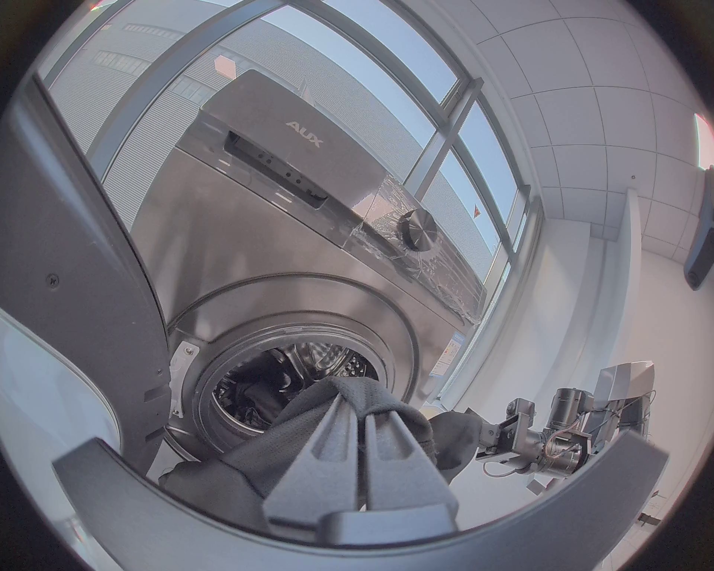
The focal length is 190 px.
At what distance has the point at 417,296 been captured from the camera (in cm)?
29.3

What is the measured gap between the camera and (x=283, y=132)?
0.153m

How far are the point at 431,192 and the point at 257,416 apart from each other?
1462 millimetres

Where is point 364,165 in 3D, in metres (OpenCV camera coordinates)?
(0.009, -0.142, 0.207)

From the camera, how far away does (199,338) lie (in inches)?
7.10

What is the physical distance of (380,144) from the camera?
0.982 meters

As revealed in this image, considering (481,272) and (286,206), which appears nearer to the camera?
(286,206)

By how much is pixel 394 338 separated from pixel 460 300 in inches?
5.95

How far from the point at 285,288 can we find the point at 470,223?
5.861 ft

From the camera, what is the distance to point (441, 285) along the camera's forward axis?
304 millimetres

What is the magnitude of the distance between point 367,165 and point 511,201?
2.629 meters

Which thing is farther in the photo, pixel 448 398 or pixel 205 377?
pixel 448 398

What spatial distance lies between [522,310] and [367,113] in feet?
8.061

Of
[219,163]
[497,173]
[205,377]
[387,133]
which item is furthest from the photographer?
[497,173]

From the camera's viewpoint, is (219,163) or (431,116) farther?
(431,116)

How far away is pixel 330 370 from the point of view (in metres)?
0.622

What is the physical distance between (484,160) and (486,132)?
0.318m

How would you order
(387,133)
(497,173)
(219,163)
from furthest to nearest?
(497,173)
(387,133)
(219,163)

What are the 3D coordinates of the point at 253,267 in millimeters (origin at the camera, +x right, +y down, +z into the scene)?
(-108, -18, 186)

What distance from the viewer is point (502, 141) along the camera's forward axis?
1.455 m

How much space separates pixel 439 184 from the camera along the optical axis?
1221 millimetres

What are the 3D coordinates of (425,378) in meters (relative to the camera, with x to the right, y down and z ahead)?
(0.148, 0.204, 0.378)

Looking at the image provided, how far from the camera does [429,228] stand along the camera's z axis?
25.5cm
